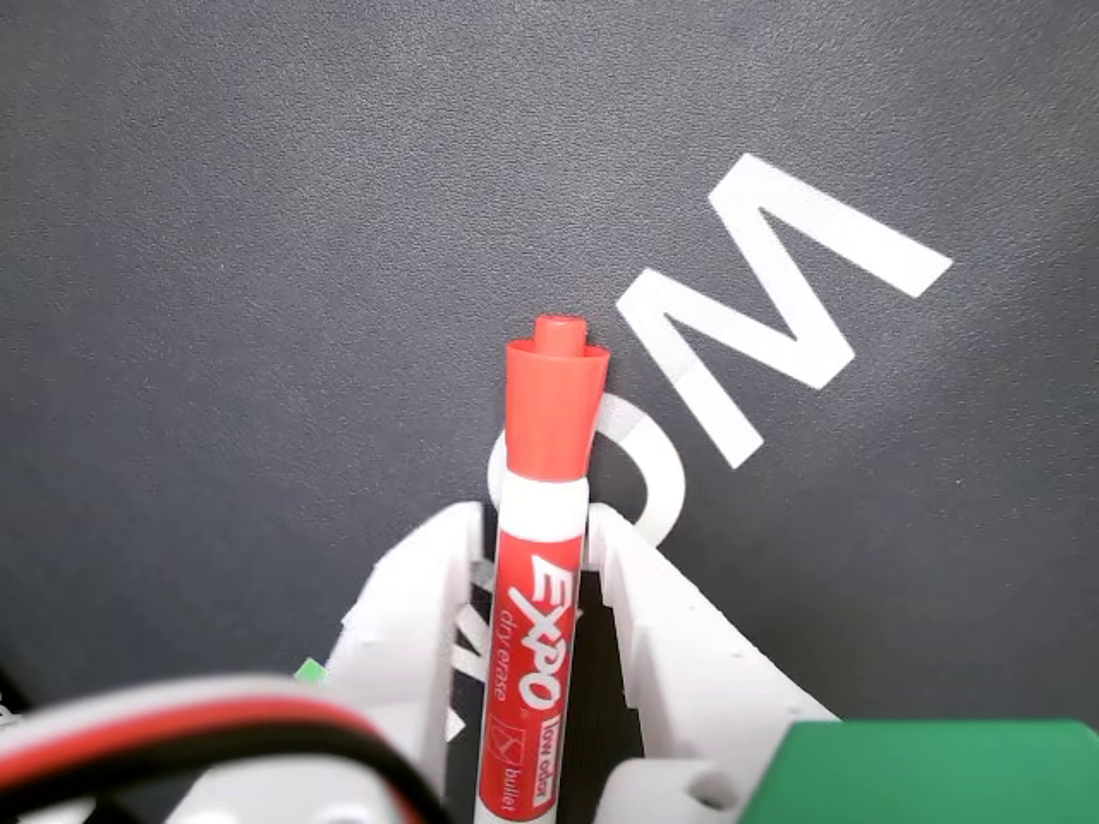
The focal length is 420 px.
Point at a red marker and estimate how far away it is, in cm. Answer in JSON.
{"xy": [555, 373], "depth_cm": 9.0}
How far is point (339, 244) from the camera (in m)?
0.101
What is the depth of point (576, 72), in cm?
8.7
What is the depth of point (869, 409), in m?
0.098
